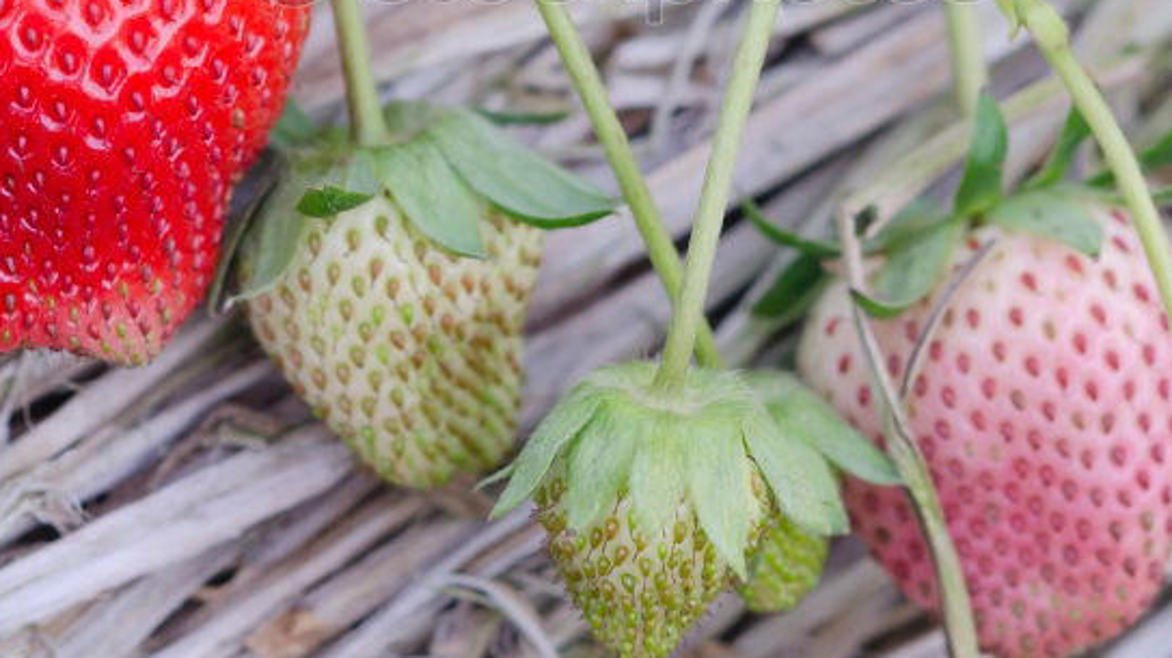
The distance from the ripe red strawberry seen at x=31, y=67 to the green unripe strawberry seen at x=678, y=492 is 50 mm.
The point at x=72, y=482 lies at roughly 219 mm from the camera.
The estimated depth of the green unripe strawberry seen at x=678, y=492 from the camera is 197 mm.
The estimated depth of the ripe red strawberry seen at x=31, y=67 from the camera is 195 mm.
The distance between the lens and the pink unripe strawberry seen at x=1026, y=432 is 219 mm.
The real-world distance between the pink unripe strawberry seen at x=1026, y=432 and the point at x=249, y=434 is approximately 57 mm.
